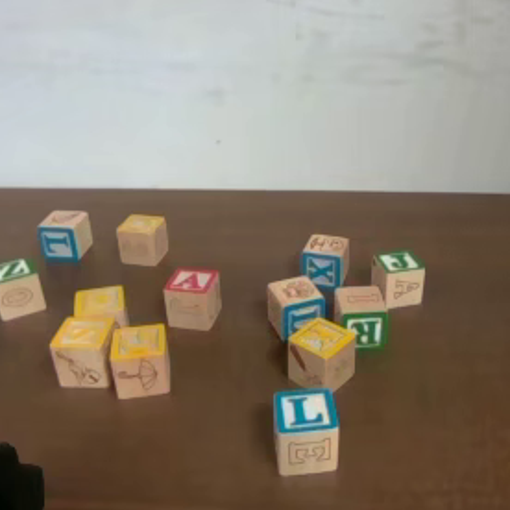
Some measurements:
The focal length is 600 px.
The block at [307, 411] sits 30.4 centimeters from the camera.
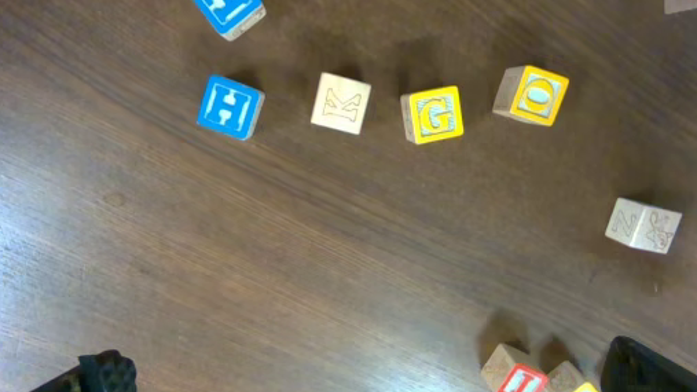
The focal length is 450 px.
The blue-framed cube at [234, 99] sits 26.0 centimeters from the camera.
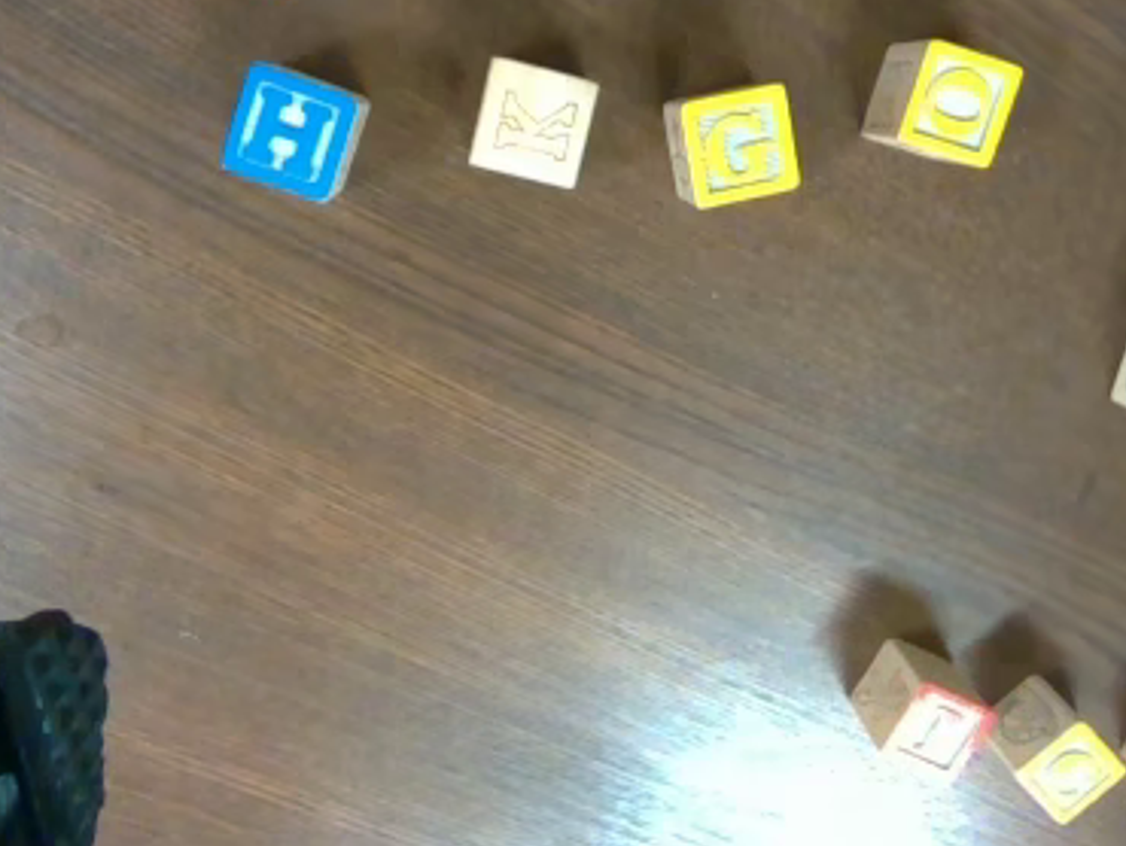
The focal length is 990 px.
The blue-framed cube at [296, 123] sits 26.7 centimeters from the camera.
